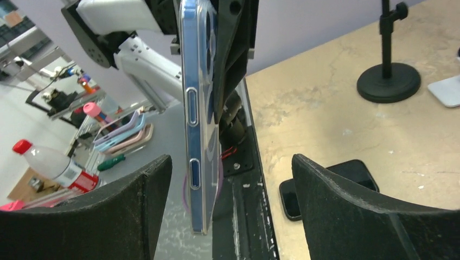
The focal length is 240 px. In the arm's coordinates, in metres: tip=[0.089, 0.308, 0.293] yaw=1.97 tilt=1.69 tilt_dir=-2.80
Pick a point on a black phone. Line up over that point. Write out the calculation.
Black phone: at (352, 170)
Where the gripper would land: (231, 157)
Error right in the image ≈ 0.098 m
Error up in the image ≈ 0.144 m (as if seen from straight overhead; perspective puts the point's pixel below the landing spot)
Image right, in the arm's axes = (cos(yaw), sin(yaw)) = (cos(1.97), sin(1.97)) = (-0.389, 0.921)
Image up, in the arm's axes = (-sin(yaw), cos(yaw)) = (-0.921, -0.389)
Move = error right × image right + error up × image up = 0.098 × (-0.389, 0.921) + 0.144 × (-0.921, -0.389) = (-0.171, 0.034) m
New position = tip + move = (0.089, 0.308) + (-0.171, 0.034) = (-0.082, 0.342) m
Distance to move = √((-0.171)² + 0.034²) = 0.174 m
Lined up to begin with (within 0.02 m)? 0.174 ≥ 0.02, so no
